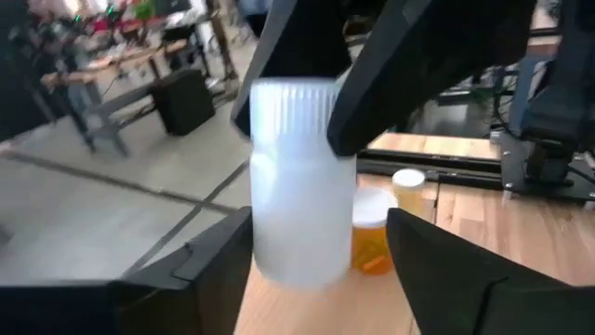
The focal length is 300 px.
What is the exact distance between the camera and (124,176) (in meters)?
2.657

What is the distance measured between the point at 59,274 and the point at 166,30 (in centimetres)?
277.4

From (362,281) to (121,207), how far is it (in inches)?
96.06

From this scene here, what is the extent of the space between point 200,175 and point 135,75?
1967mm

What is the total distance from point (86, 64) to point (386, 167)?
3337mm

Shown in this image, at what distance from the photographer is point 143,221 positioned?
2.045 meters

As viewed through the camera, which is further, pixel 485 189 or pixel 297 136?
pixel 485 189

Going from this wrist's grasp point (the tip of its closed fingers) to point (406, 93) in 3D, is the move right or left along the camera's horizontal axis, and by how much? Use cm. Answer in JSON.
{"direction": "right", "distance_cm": 2.0}

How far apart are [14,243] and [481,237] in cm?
284.0

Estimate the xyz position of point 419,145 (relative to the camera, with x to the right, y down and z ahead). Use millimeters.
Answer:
(274, -56, 684)

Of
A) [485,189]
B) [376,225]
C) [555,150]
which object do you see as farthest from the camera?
[485,189]

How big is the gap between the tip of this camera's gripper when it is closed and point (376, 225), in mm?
130

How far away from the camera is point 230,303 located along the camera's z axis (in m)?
0.079

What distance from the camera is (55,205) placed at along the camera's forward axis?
8.007ft

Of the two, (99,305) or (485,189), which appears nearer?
(99,305)

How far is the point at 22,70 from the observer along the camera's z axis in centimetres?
352.8

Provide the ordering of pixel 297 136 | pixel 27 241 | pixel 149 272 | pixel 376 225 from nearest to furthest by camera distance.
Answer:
pixel 149 272, pixel 297 136, pixel 376 225, pixel 27 241

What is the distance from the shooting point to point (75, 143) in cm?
351.3

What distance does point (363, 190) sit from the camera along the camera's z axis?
0.838 feet

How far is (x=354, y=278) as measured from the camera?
259 mm

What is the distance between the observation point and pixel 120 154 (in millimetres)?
3046

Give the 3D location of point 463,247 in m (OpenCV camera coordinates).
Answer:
(0.040, 0.019, 0.074)

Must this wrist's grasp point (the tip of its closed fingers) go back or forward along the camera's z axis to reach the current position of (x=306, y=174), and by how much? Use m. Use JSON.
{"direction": "back", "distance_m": 0.025}

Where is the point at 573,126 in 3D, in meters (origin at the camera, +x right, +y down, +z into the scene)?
(0.394, -0.063, 0.428)

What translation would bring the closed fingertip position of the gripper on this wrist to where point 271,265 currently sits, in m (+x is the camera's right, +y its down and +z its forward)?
(-0.019, 0.011, -0.014)

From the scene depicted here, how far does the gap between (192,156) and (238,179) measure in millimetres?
699
